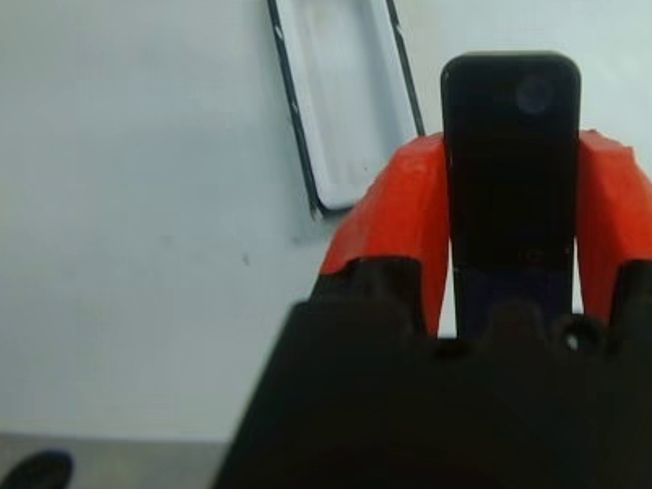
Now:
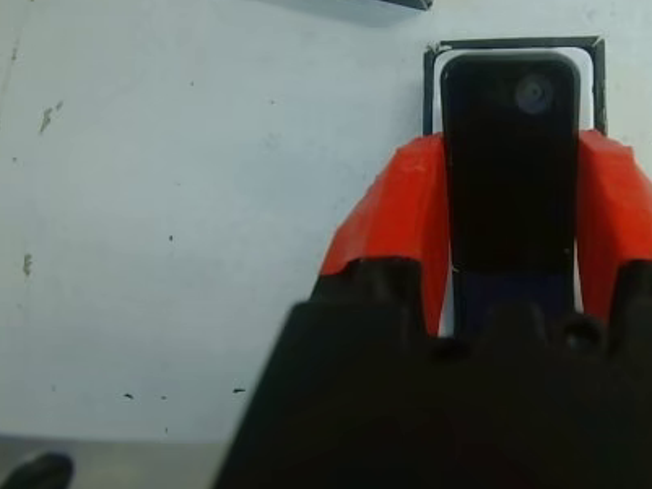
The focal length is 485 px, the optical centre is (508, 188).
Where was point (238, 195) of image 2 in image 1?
[126, 98]
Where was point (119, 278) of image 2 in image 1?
[33, 179]
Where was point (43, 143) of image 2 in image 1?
out of view
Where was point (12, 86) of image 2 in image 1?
out of view
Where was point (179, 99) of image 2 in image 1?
[57, 34]
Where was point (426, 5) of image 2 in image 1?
out of view
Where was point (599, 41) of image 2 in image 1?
out of view
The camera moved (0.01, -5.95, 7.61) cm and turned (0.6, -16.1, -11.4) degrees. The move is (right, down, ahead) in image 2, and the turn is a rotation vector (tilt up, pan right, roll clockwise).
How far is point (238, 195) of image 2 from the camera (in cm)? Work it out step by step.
Match in image 1: (126, 98)
Lens distortion: small
Corrected for the turn = (126, 98) rotated by (-0.6, 16.1, 11.4) degrees = (330, 66)
Shift in y = 66 - 195 = -129 px
Pixels from centre = 66 - 188 = -122 px
Depth = (focal length * move down - pixels from centre * move ahead) / shift = (485 * (-5.95) - (-122) * 7.61) / (-129) = (-2885.75 - (-928.42)) / (-129) = -1957.33 / (-129) = 15.2 cm
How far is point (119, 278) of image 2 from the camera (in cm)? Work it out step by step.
Match in image 1: (33, 179)
Lens distortion: too large to triangulate
Depth by eye ~ 14.9 cm
